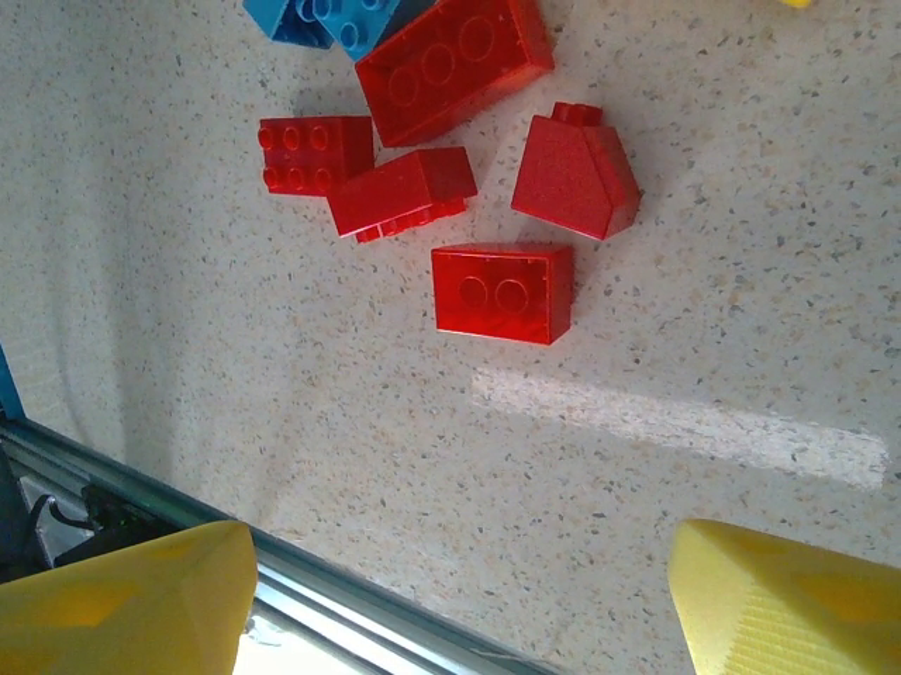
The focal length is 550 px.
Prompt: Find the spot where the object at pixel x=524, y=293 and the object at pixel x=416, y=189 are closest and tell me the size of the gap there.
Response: Approx. 1 cm

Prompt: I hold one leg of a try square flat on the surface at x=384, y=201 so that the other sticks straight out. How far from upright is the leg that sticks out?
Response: Approx. 2°

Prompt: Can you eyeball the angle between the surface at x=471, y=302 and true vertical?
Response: Approx. 84°

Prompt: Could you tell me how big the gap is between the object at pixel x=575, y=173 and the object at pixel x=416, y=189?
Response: Approx. 3 cm

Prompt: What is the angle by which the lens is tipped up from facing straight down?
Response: Approx. 38°

